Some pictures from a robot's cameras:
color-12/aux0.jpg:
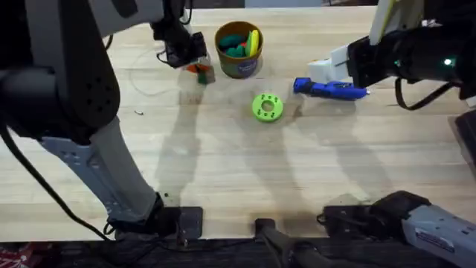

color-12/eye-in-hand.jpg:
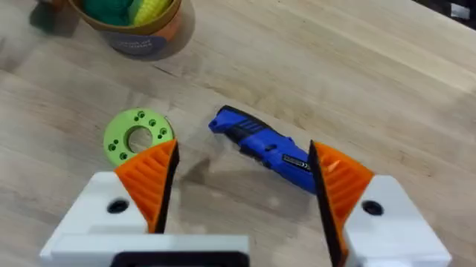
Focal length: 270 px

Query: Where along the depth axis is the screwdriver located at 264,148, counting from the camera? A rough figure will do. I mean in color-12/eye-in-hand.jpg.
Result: 372 mm.
